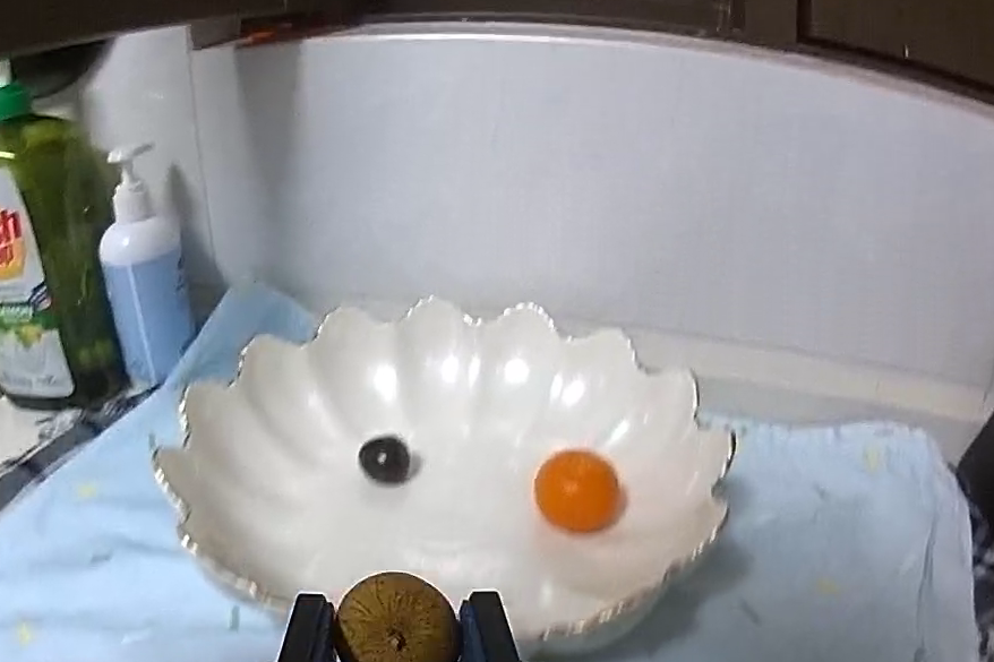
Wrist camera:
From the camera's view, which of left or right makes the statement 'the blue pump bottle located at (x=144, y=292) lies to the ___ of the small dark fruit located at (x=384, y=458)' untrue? right
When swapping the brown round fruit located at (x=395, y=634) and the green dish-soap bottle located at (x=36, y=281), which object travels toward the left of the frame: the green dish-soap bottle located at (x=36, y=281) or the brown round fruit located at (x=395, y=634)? the brown round fruit
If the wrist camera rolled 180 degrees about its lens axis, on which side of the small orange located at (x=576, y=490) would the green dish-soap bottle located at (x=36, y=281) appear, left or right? right
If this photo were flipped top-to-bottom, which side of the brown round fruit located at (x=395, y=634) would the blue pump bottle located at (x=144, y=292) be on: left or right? left
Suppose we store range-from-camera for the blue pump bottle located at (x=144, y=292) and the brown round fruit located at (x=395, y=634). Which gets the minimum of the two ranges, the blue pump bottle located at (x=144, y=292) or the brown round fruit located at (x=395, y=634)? the brown round fruit
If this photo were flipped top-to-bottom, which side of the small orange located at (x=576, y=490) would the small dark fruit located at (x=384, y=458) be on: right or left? left
